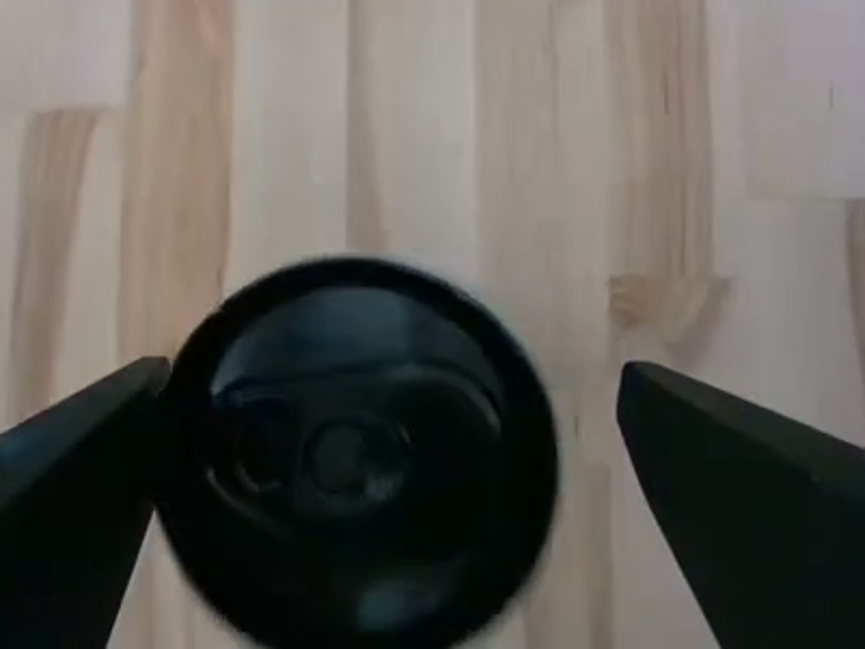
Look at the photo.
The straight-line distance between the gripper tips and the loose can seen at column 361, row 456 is 2.1 cm.
